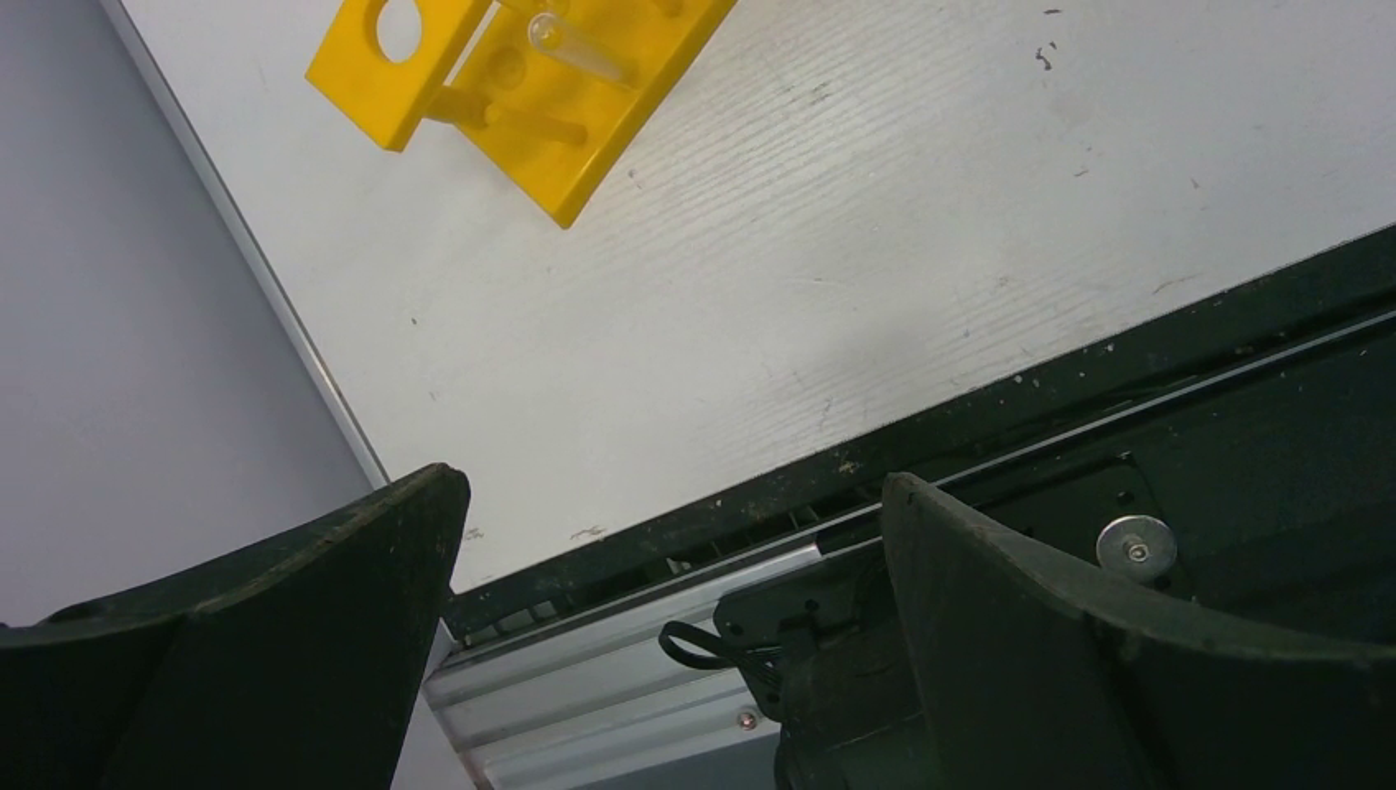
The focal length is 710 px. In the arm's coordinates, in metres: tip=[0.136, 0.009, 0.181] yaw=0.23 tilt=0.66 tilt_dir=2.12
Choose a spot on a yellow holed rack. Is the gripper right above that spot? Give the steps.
Yellow holed rack: at (568, 91)
Going straight down, the gripper lands at: (783, 341)
Offset right in the picture ≈ -0.092 m
Offset up in the picture ≈ 0.106 m
Picture right, in the arm's axes = (cos(yaw), sin(yaw)) = (cos(0.23), sin(0.23)) = (0.974, 0.228)
Picture up, in the arm's axes = (-sin(yaw), cos(yaw)) = (-0.228, 0.974)
Move = offset right * picture right + offset up * picture up = -0.092 * (0.974, 0.228) + 0.106 * (-0.228, 0.974) = (-0.114, 0.082) m
Target = tip + move = (0.136, 0.009) + (-0.114, 0.082) = (0.022, 0.091) m
Distance to move = sqrt((-0.114)^2 + 0.082^2) = 0.140 m
Lined up (within 0.02 m)? 0.140 >= 0.02, so no
